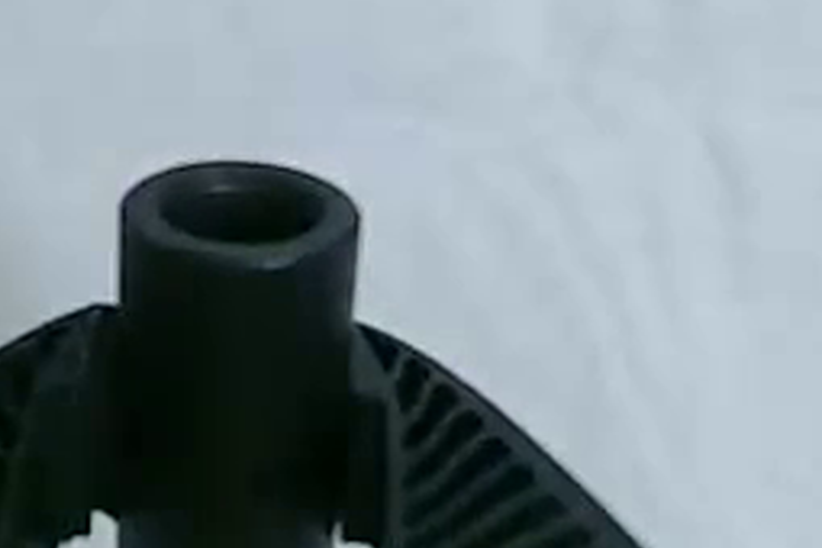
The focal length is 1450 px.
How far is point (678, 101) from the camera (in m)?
0.206
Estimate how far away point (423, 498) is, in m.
0.109
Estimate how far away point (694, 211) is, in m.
0.202
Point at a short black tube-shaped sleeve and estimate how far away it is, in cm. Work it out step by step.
Pixel: (236, 262)
Endpoints: (119, 400), (351, 408)
Apparent size = sqrt((351 - 119)^2 + (408 - 400)^2) = 232 px
True size ≈ 2.0 cm
Distance = focal length * true size / apparent size = 1450 * 2.0 / 232 = 12.5 cm
